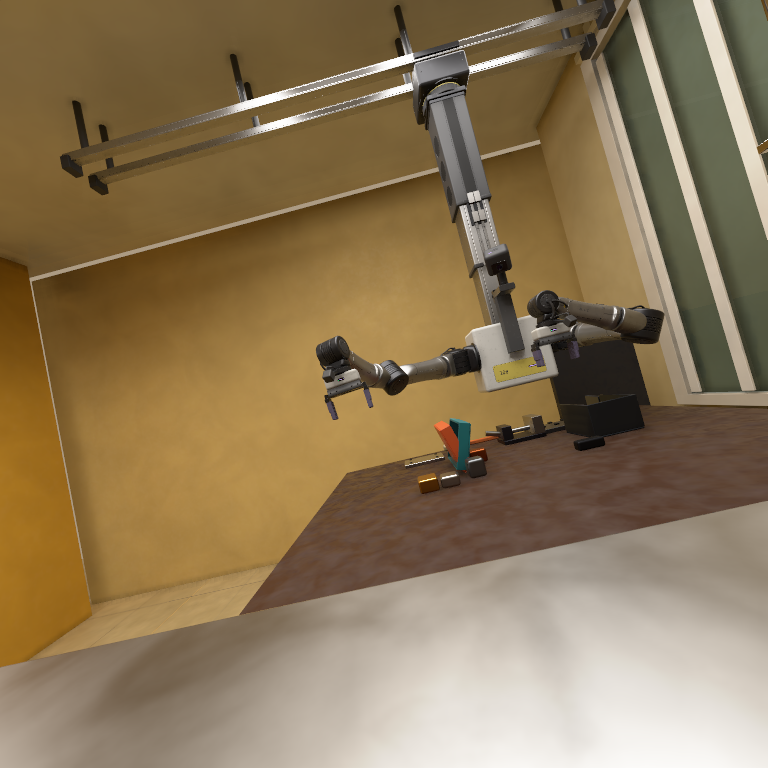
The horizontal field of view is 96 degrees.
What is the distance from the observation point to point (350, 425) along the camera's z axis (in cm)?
268.6

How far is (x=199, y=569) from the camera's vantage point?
106.51 inches

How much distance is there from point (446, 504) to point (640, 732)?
72.0 cm

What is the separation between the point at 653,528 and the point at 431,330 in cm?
262.1

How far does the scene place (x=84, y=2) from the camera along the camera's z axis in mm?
1265

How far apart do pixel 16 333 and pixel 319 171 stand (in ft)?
8.11

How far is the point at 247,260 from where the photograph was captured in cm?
279.1

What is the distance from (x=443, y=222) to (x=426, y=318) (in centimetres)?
77.4

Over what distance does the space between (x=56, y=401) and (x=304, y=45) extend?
10.310ft

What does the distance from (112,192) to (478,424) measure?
2.90m

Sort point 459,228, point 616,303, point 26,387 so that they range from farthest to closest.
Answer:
1. point 26,387
2. point 616,303
3. point 459,228

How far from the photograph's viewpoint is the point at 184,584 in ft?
8.86

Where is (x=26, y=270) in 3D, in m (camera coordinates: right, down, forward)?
(-2.770, -0.879, 2.667)

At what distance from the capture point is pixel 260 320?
2.76 metres

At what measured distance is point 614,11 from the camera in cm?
144.2

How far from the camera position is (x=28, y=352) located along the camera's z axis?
2.54 metres

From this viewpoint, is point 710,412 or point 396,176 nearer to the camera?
point 710,412

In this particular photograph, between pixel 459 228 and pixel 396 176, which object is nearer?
pixel 459 228

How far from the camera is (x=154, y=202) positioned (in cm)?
233.5

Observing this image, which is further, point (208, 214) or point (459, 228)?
point (208, 214)

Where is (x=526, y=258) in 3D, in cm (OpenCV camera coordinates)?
(110.2, -97.1, 266.3)

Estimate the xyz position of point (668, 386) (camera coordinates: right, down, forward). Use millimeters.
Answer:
(1532, 13, 1853)

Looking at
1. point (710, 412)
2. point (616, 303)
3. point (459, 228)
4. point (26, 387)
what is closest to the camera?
point (710, 412)
